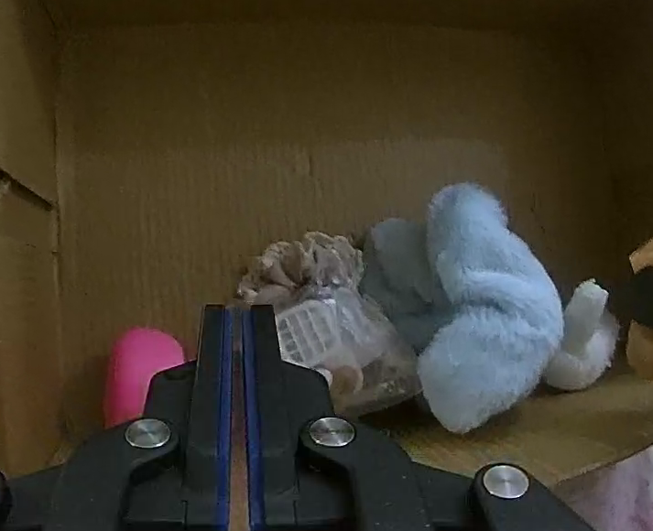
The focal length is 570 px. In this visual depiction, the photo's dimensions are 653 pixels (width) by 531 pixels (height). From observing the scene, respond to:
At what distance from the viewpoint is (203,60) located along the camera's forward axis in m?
0.224

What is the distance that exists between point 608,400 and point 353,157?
0.151 m

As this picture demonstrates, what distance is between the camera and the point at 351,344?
0.199 m

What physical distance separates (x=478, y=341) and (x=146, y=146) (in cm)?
14.7

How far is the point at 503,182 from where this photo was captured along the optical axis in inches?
10.16

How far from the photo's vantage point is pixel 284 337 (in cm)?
19.7

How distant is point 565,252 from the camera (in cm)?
26.6

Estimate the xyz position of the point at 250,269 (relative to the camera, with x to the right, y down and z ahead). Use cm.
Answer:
(-3.0, 0.2, 22.3)

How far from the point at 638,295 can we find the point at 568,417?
0.185ft

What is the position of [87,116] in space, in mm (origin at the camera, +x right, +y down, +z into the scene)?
(-98, -60, 211)

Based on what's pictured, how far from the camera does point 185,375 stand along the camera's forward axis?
0.100 meters

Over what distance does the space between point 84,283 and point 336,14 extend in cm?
15.8

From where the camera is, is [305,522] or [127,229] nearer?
[305,522]

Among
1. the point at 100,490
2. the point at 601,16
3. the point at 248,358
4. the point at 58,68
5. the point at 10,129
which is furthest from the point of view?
the point at 601,16

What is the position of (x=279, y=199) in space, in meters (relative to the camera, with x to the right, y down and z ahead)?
(-0.019, -0.027, 0.230)

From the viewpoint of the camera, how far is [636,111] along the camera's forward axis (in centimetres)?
24.7

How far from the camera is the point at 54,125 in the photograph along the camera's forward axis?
205 millimetres

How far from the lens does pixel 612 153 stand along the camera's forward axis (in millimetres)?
270

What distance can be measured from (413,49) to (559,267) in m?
0.127

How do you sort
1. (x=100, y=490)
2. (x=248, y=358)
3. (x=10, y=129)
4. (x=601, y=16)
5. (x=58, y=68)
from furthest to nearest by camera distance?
1. (x=601, y=16)
2. (x=58, y=68)
3. (x=10, y=129)
4. (x=248, y=358)
5. (x=100, y=490)

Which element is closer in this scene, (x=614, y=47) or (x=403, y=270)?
(x=403, y=270)

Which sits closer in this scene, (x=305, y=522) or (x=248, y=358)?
(x=305, y=522)

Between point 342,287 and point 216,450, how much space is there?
12.8 cm
